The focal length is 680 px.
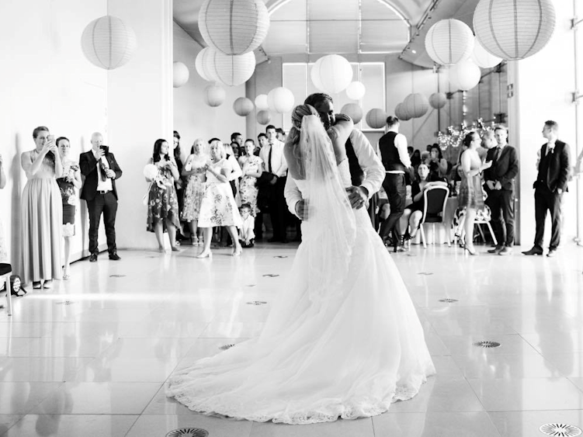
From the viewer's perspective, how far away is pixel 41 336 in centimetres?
472

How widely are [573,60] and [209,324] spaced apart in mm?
7613

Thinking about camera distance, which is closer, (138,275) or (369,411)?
(369,411)

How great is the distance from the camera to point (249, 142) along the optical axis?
414 inches

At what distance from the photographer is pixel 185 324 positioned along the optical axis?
5006 mm

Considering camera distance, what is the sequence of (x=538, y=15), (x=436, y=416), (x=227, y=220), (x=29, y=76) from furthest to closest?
(x=227, y=220)
(x=29, y=76)
(x=538, y=15)
(x=436, y=416)

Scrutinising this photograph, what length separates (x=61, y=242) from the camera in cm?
683

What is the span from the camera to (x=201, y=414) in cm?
305

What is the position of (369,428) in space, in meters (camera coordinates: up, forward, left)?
(-0.87, 2.82, -0.33)

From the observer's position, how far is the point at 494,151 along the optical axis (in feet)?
30.4

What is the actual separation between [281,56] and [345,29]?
1903 mm

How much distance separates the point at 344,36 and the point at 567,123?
372 inches

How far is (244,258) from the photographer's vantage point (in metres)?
8.90

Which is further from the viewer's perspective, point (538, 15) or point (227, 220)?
point (227, 220)

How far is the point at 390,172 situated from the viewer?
29.3 ft

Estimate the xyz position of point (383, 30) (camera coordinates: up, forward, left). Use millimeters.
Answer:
(5012, 18112, -2465)

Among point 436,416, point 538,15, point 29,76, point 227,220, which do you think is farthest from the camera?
point 227,220

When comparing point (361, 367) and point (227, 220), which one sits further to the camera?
point (227, 220)

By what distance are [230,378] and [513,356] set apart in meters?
1.69

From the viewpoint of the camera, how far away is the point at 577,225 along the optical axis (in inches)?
398

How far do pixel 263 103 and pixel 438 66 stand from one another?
15.5 ft

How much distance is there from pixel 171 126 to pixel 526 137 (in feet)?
17.3

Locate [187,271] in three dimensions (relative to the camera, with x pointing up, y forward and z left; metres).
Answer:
(-0.60, 7.80, 1.17)
